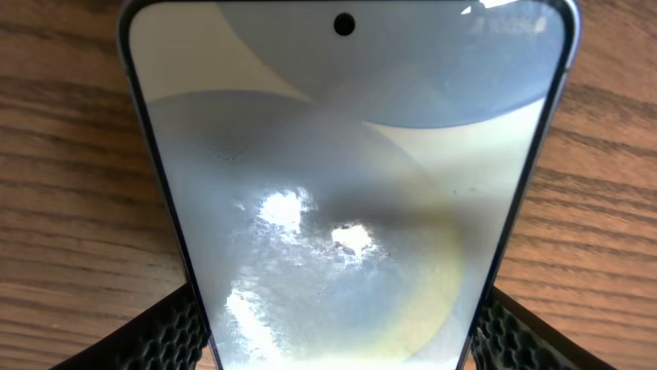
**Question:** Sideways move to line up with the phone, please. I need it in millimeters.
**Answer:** It's 4 millimetres to the right.

